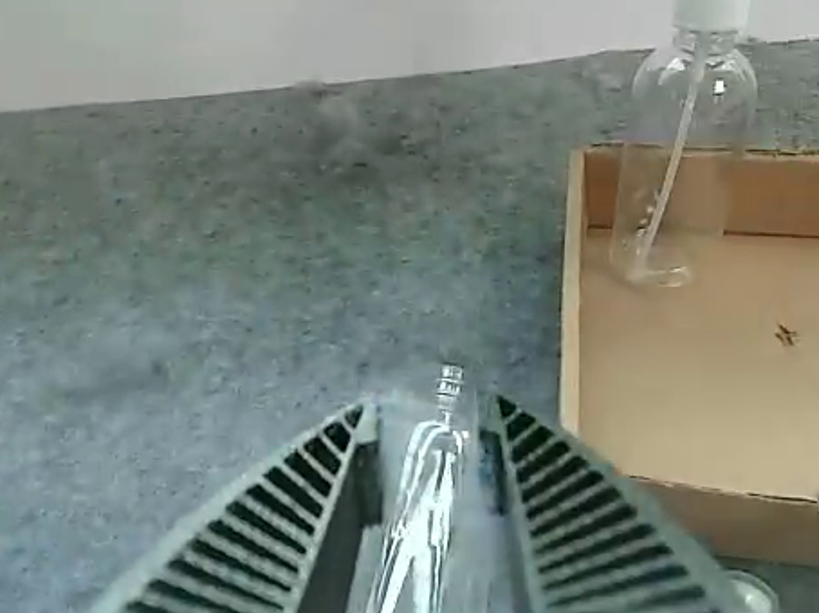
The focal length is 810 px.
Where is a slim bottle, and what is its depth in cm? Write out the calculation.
Location: (695, 89)
Edges: (638, 75), (757, 94)
Span in the image = √((757 - 638)² + (94 - 75)²) = 121 px
Actual span ≈ 4.0 cm
Distance from the camera = focal length × actual span / span in the image = 810 × 4.0 / 121 = 26.8 cm
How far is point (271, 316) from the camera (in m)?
0.328
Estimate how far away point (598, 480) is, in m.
0.109
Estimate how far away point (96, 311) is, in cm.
33.6
